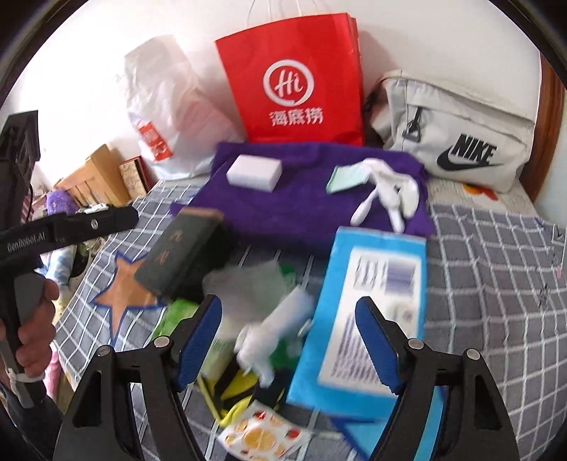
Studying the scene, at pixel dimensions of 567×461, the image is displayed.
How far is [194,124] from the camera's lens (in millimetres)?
341

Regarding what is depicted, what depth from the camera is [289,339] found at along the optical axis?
7.06 inches

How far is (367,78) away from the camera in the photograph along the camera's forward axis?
0.329 m

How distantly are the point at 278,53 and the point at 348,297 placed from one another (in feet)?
1.172

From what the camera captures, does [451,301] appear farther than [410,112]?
No

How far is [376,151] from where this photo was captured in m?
0.328

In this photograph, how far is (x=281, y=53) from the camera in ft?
0.818

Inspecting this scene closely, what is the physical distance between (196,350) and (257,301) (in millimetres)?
155

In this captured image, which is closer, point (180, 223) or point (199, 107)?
point (180, 223)

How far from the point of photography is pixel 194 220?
0.252 m

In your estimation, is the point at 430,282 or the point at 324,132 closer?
the point at 430,282

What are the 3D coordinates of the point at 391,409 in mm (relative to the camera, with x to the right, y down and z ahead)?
(69, 112, 102)

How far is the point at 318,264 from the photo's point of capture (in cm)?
25.3

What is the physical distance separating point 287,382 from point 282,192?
0.273 metres

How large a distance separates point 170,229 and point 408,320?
27.7 centimetres

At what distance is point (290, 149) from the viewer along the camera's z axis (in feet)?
1.242

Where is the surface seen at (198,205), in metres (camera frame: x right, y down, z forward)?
(-0.141, -0.056, 0.319)

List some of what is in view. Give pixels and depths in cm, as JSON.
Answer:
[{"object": "grey Nike pouch", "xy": [457, 135], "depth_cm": 24.0}]
